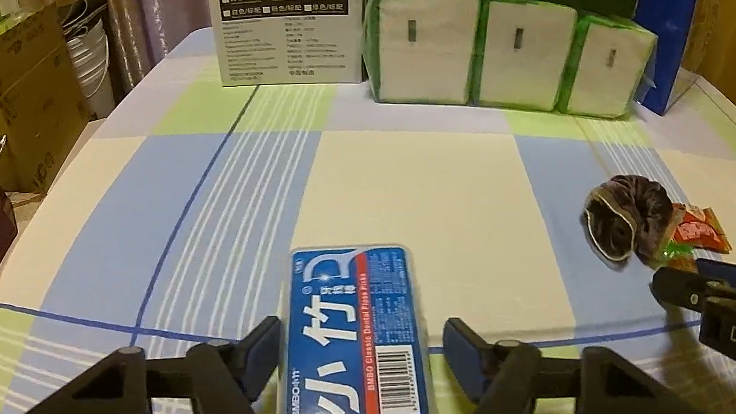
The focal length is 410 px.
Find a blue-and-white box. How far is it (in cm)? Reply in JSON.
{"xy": [355, 365], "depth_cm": 13.6}
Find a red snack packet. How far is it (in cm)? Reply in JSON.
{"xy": [698, 228], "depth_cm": 20.4}
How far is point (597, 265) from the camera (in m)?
0.204
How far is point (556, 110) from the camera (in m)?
0.323
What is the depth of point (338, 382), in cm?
13.2
